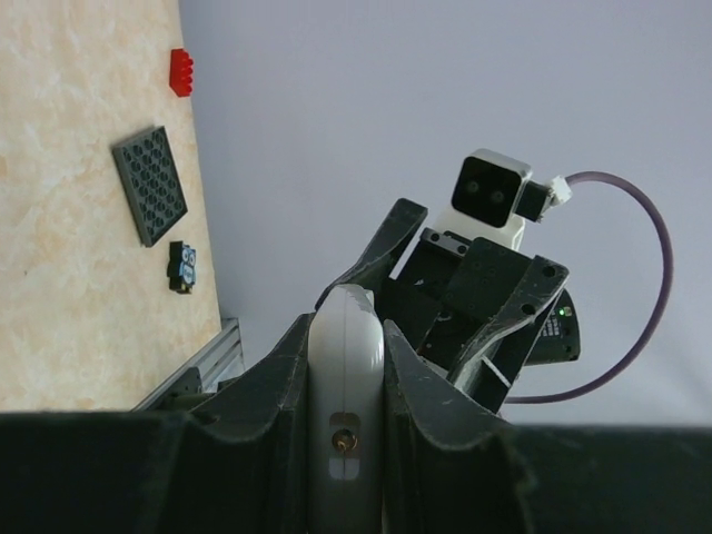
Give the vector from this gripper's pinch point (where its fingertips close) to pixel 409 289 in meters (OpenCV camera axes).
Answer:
(0.038, -0.005, 0.161)

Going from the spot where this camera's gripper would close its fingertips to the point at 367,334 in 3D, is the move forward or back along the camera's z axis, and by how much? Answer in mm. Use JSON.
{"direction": "back", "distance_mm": 46}

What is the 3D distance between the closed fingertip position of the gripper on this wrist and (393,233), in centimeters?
16.4

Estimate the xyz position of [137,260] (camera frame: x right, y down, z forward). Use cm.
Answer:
(-27.1, -0.8, 58.9)

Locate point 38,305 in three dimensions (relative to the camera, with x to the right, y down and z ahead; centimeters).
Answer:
(-28.4, 3.4, 42.0)

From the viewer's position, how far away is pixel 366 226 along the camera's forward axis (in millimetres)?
869

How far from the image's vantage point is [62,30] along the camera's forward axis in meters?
0.478

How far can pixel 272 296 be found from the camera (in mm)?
910

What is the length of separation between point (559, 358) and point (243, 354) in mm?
703

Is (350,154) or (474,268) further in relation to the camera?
(350,154)

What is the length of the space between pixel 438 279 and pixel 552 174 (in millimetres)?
604

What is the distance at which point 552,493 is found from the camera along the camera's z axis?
0.035 metres

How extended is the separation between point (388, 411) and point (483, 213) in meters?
0.253

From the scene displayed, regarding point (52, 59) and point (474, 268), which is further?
point (52, 59)

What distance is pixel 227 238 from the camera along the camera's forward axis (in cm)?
89.2

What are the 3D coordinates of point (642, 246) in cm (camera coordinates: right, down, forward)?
(49.6, -3.6, 83.8)

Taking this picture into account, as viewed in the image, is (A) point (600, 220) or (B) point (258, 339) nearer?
(A) point (600, 220)

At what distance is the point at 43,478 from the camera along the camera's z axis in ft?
0.101

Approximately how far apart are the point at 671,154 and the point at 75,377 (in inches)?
36.31

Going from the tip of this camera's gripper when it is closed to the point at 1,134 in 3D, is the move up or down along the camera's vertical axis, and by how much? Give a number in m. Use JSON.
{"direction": "up", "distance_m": 0.131}

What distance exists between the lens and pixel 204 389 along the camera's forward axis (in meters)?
0.748

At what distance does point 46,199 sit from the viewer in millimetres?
437

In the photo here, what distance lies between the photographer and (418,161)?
0.841m

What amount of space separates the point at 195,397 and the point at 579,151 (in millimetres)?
721

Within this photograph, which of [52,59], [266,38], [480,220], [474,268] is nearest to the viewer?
[474,268]

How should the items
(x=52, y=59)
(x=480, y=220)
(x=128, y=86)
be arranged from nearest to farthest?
(x=480, y=220)
(x=52, y=59)
(x=128, y=86)

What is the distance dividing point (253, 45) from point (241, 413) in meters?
0.867
